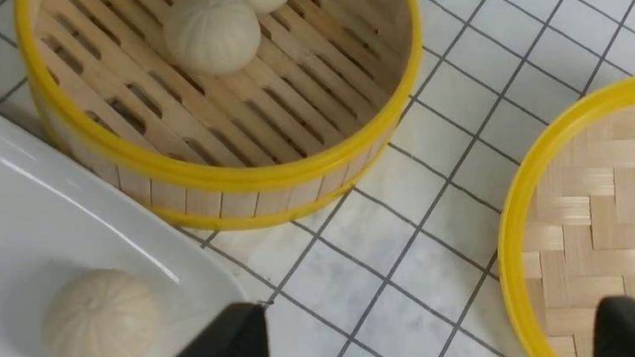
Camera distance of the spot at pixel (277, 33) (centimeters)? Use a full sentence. The camera is separated from the spot at pixel (277, 33) by 47.9cm.
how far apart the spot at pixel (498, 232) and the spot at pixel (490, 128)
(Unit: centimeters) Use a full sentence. The real-world distance between the spot at pixel (498, 232) and the spot at pixel (490, 128) is approximately 7.3cm.
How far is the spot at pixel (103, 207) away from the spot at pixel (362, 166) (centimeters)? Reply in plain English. Straight-line distance, the spot at pixel (103, 207) to the spot at pixel (362, 166): 14.3cm.
